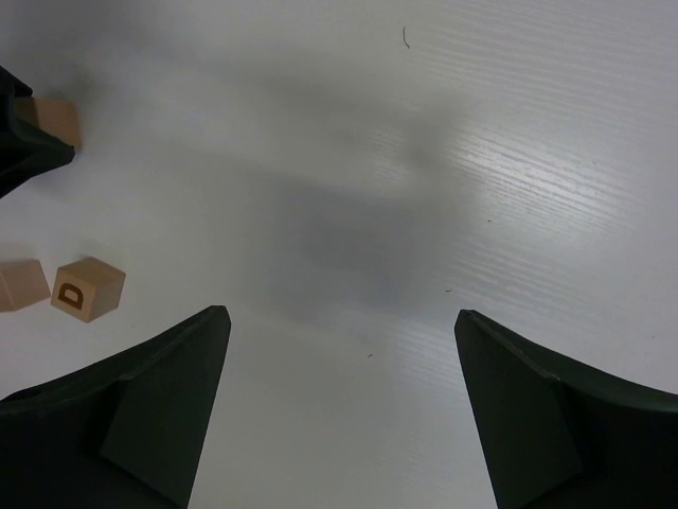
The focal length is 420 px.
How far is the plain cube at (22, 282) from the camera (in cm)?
30.4
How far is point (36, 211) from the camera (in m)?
0.30
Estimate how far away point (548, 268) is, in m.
0.24
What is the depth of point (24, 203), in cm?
29.7
